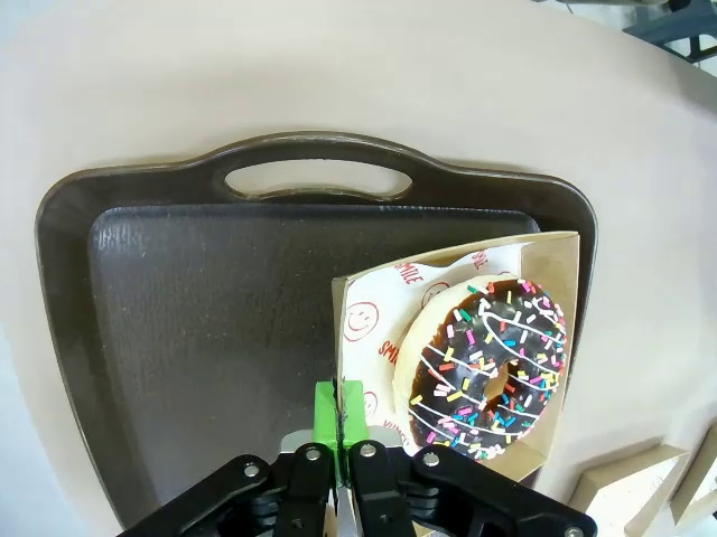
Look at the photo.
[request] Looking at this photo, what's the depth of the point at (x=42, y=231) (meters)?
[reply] 0.153 m.
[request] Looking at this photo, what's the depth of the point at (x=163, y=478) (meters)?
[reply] 0.226 m.
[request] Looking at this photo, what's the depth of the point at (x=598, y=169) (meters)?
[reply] 0.205 m.
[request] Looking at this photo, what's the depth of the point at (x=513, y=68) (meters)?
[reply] 0.185 m.
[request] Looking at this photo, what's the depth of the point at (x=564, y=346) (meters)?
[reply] 0.170 m.
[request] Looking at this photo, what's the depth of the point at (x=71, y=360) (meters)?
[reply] 0.177 m.
